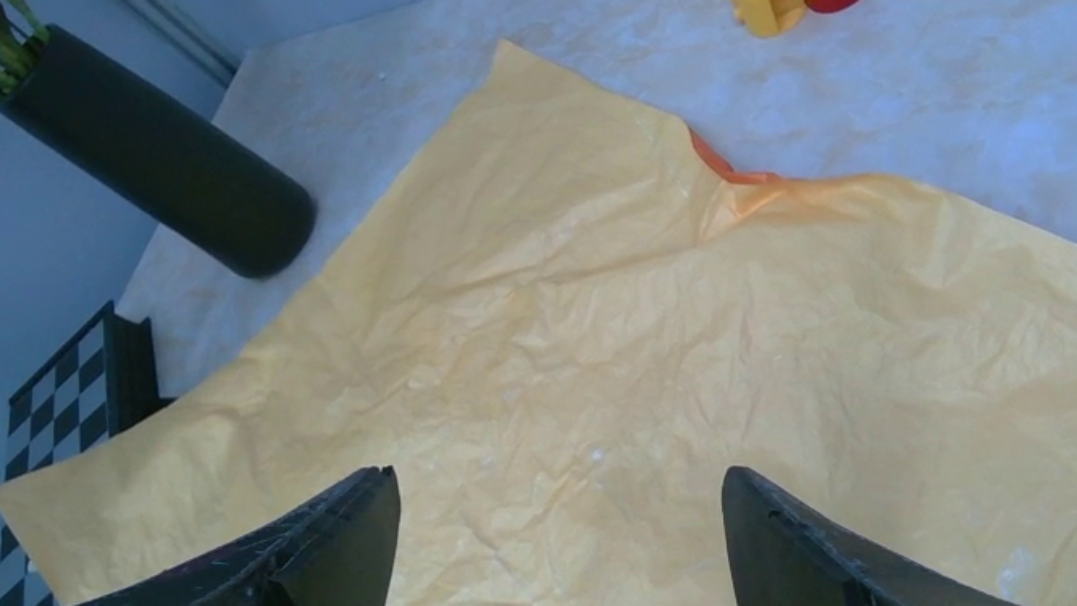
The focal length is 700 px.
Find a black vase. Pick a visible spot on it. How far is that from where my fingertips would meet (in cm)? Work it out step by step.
Where the fingertips would meet: pixel (554, 481), depth ≈ 14.9 cm
Black vase: pixel (113, 125), depth ≈ 48.3 cm
Forward = object depth − fingertip depth = 48.3 − 14.9 = 33.4 cm
Right of the fingertips ≈ -31.8 cm
Down from the fingertips ≈ -20.2 cm
Distance = √(forward² + right² + down²) = √(33.4² + (-31.8)² + (-20.2)²) = 50.3 cm
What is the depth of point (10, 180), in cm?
69.4
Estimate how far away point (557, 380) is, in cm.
41.2
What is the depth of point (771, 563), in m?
0.115
